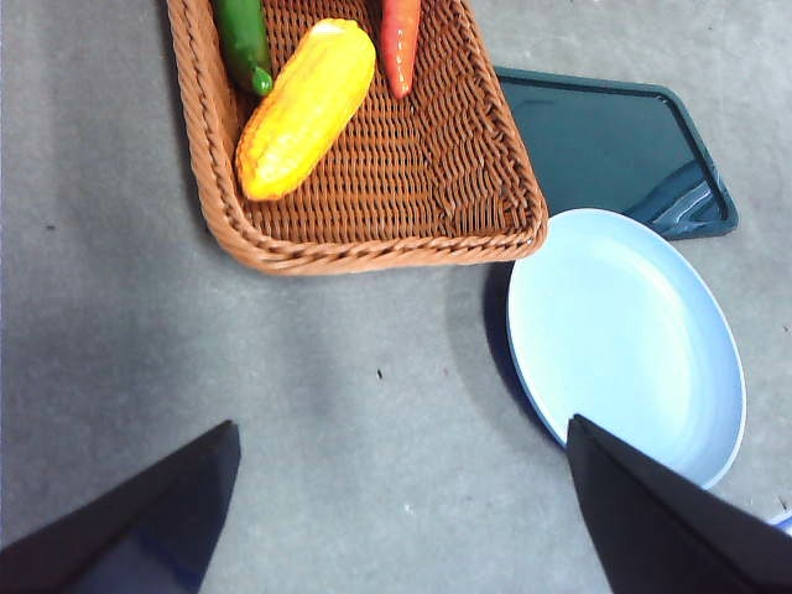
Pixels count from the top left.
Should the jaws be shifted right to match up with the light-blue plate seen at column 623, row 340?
Yes.
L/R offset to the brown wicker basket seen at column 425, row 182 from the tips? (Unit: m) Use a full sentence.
I need to move sideways to line up with the brown wicker basket seen at column 425, row 182, and the move is 0.012 metres right.
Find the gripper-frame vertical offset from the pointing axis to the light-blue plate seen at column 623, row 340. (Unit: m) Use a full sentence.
For the arm to point straight at the light-blue plate seen at column 623, row 340, its up/down shift in the gripper's own frame is 0.103 metres down.
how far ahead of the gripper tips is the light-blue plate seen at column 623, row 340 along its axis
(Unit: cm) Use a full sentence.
Ignoring sideways offset, the light-blue plate seen at column 623, row 340 is ahead of the fingertips along the tool axis by 27.0 centimetres.
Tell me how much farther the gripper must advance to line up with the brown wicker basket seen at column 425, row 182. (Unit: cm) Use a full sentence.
Along the tool axis, the brown wicker basket seen at column 425, row 182 sits beyond the tool tip by 28.3 centimetres.
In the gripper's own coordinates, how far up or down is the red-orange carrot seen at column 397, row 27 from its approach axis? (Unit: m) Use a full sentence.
For the arm to point straight at the red-orange carrot seen at column 397, row 27, its up/down shift in the gripper's own frame is 0.109 metres up.
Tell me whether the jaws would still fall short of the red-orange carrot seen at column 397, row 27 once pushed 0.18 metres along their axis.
Yes.
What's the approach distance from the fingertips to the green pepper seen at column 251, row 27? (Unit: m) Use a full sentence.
The approach-axis offset between the TCP and the green pepper seen at column 251, row 27 is 0.268 metres.
